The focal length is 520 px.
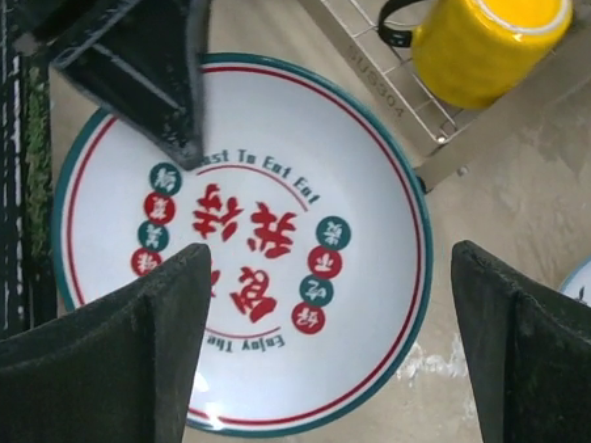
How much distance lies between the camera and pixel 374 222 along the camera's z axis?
0.258m

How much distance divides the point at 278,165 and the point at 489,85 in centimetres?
18.0

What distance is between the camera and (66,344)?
8.7 centimetres

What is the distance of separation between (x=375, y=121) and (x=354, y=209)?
48 mm

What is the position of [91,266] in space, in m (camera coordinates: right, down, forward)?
(-0.111, 0.024, 0.289)

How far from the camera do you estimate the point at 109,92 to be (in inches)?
9.63

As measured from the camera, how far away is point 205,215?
0.927 ft

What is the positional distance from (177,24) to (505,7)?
0.207 meters

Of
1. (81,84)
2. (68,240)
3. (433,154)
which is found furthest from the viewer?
(433,154)

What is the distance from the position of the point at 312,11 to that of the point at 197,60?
18.2 centimetres

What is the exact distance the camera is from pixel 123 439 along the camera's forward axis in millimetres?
95

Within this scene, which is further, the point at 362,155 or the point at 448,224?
the point at 448,224

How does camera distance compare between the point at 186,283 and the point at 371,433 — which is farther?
the point at 371,433

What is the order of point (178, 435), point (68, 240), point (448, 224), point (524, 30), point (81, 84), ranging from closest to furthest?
point (178, 435) → point (81, 84) → point (68, 240) → point (524, 30) → point (448, 224)

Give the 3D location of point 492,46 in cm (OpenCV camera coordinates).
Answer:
(12.4, -11.1, 31.2)

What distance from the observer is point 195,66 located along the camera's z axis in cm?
23.6

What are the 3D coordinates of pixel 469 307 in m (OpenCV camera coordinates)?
(0.048, 0.023, 0.138)

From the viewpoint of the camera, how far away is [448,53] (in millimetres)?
342

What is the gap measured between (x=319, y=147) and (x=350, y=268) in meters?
0.065

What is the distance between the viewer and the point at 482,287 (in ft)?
0.406

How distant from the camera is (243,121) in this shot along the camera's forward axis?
26.1 cm

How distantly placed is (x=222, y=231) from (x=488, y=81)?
0.210 metres

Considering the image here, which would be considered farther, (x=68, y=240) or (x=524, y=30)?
(x=524, y=30)
